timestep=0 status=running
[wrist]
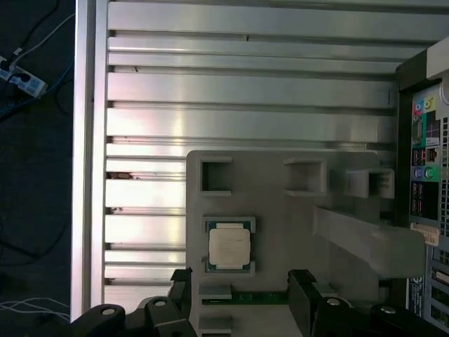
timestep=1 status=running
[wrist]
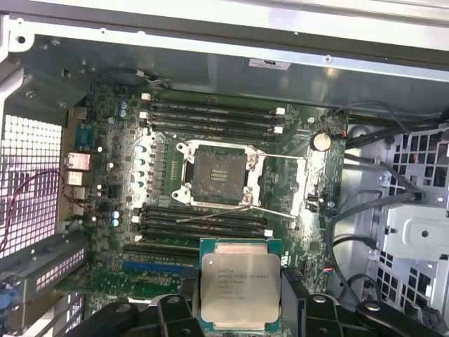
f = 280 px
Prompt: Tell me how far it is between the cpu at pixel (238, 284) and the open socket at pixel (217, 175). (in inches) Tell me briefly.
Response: Close to 7.3 inches.

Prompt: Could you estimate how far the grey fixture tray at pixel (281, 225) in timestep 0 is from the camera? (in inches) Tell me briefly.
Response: Looks like 12.1 inches.

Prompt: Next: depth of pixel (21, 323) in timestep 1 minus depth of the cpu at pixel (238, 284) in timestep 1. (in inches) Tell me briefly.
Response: Looks like 2.8 inches.

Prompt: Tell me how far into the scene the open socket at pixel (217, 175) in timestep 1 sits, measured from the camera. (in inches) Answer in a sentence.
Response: That's 12.7 inches.

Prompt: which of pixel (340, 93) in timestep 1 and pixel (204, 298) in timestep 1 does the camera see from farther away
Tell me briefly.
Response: Looks like pixel (340, 93) in timestep 1.

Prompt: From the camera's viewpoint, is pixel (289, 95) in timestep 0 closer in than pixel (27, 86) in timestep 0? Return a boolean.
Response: true

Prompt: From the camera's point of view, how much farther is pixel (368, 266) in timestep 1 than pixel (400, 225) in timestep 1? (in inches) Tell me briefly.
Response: 4.0 inches behind.

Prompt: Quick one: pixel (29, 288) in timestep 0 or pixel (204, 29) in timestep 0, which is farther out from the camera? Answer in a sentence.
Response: The more distant is pixel (29, 288) in timestep 0.

